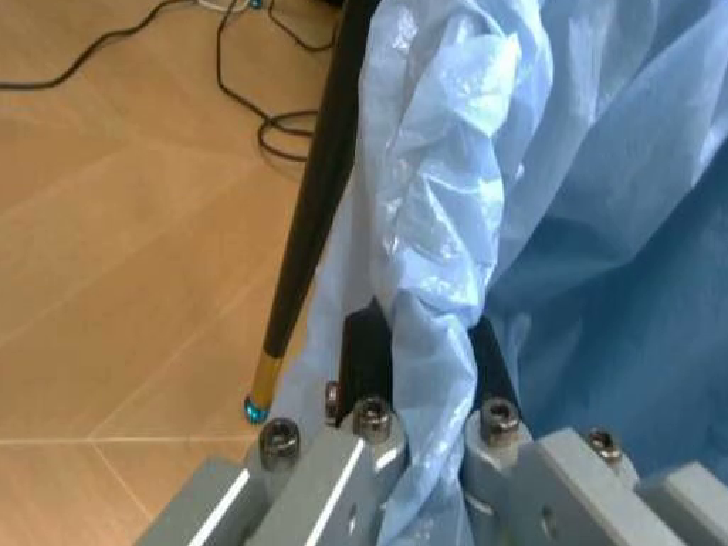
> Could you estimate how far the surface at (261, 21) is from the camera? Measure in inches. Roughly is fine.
Somewhere near 40 in.
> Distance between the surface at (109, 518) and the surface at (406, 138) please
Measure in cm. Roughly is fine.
roughly 52 cm
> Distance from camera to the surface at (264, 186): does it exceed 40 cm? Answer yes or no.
Yes
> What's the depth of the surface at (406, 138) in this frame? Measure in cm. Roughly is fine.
About 11 cm.
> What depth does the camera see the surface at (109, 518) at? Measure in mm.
485 mm from the camera.
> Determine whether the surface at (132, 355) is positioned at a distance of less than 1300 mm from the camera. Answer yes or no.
Yes
